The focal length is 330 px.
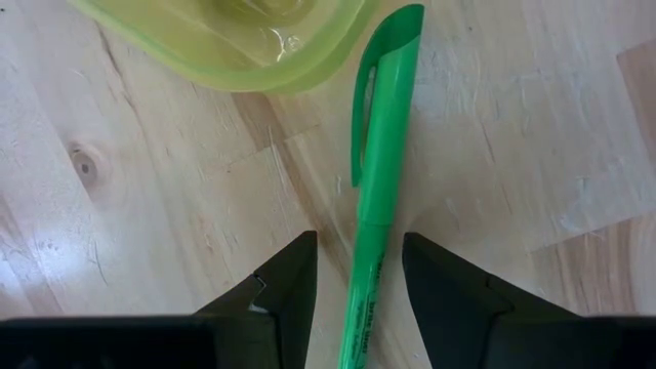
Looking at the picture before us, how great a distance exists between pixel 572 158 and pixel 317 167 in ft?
0.260

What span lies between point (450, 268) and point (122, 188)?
0.112 m

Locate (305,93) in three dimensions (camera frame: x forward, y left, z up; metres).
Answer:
(0.107, 0.008, 0.030)

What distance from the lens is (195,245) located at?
11.8cm

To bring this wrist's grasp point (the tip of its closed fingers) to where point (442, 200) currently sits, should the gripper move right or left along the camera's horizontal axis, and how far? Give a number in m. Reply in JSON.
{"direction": "right", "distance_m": 0.026}

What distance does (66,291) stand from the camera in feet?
0.415

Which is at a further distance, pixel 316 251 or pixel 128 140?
pixel 128 140

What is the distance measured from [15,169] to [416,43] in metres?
0.148

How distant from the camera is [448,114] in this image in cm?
10.3

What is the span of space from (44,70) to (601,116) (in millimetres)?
184

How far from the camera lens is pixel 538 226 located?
105 mm

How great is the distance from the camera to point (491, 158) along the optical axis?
103 millimetres

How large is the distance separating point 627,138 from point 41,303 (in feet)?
0.699

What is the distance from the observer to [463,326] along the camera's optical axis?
67 mm

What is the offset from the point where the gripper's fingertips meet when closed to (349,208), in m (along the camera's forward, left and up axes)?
(0.001, 0.004, 0.012)

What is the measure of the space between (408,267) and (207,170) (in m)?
0.073

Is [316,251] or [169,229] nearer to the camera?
[316,251]

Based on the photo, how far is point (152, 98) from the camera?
0.370ft

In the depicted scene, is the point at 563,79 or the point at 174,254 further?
the point at 174,254

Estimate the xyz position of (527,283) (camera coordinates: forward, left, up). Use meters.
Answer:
(0.107, -0.064, -0.031)

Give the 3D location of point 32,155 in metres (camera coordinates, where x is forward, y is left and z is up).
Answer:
(0.120, 0.110, 0.012)

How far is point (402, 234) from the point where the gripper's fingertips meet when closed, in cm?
1.4

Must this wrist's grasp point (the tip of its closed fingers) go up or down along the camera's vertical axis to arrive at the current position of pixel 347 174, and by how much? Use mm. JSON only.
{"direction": "up", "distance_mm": 23}

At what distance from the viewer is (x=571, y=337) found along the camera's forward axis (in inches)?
1.61

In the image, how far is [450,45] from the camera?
0.100 metres
